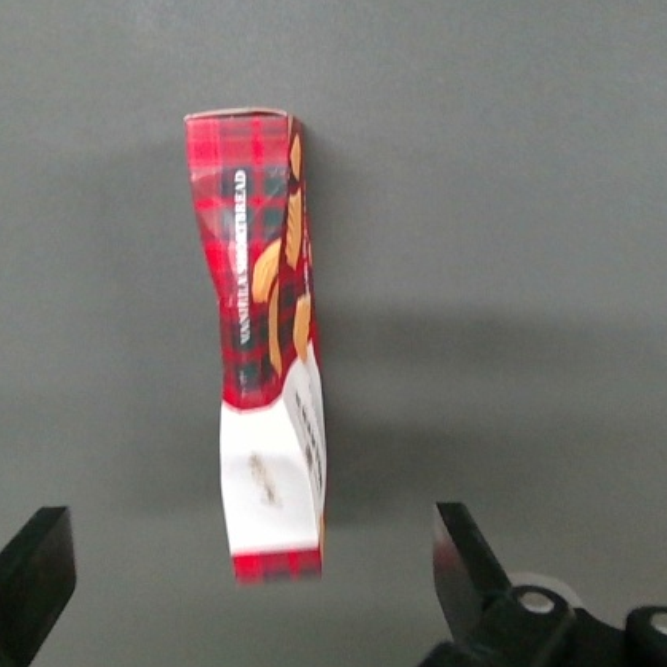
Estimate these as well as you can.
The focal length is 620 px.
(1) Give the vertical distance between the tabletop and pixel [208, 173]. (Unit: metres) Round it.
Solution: around 0.10 m
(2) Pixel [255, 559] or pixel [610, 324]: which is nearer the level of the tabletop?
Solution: pixel [610, 324]
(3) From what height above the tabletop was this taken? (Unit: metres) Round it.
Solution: around 0.35 m
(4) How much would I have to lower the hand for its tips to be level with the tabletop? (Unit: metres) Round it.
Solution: around 0.20 m
